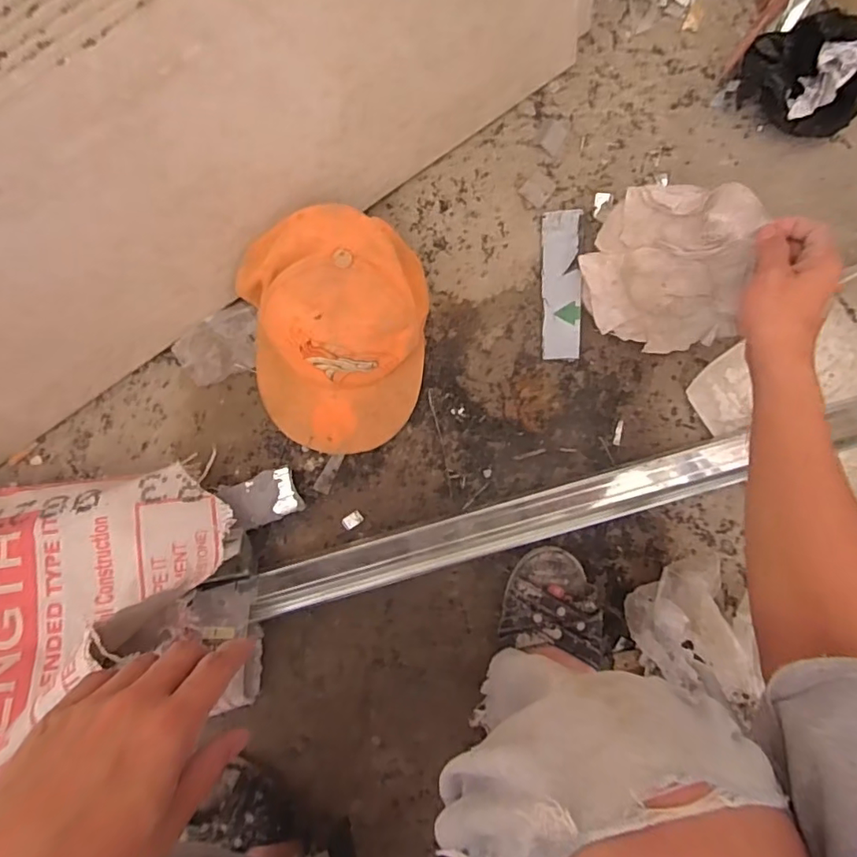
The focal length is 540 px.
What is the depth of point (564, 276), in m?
0.59
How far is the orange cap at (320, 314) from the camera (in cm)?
54.5
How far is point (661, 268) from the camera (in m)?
0.53
